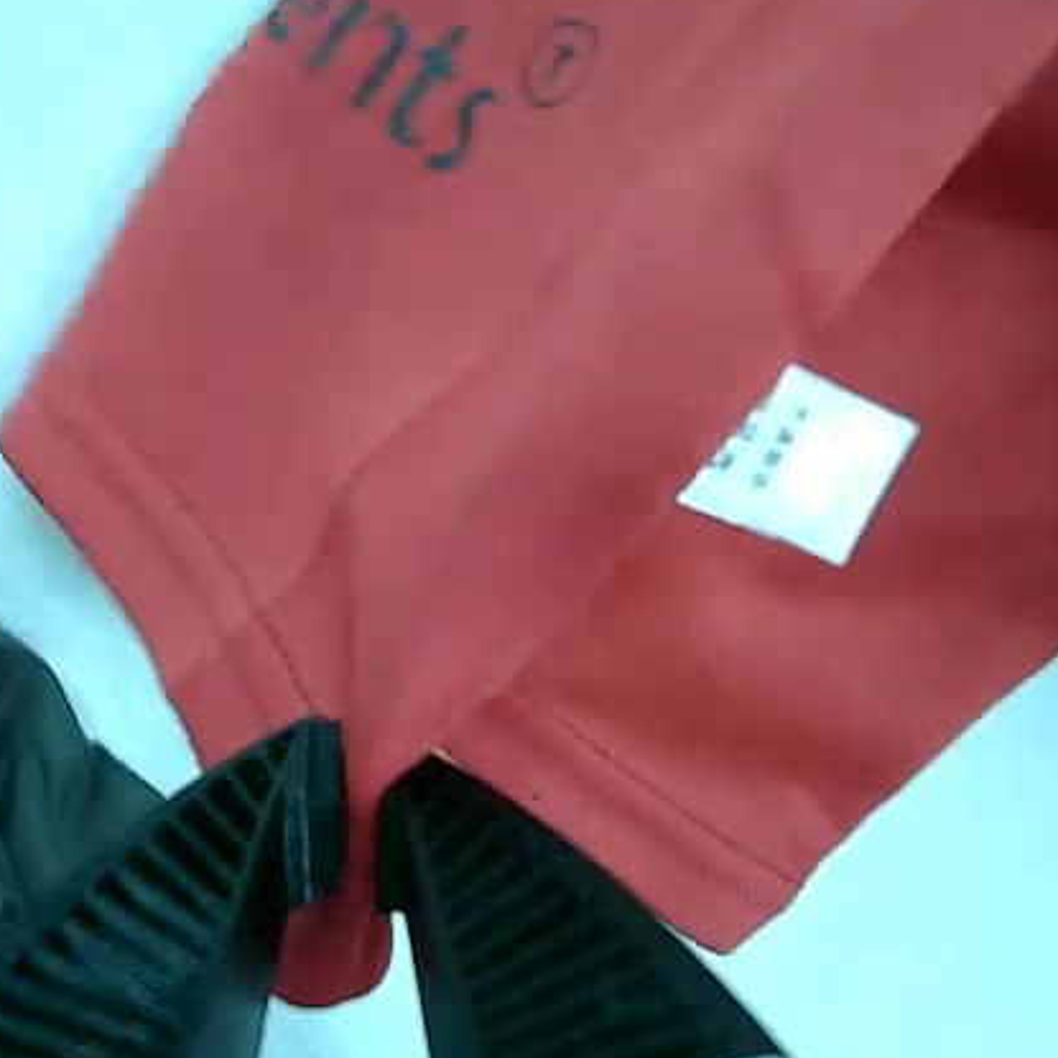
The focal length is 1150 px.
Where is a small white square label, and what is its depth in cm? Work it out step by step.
Location: (799, 462)
Edges: (763, 537), (837, 383)
Size in the image = sqrt((837 - 763)^2 + (537 - 383)^2) = 171 px
Physical size ≈ 2.8 cm
Distance from the camera = focal length * physical size / size in the image = 1150 * 2.8 / 171 = 18.8 cm
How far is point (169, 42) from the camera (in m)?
0.184
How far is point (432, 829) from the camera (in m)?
0.113
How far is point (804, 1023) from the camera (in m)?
0.237
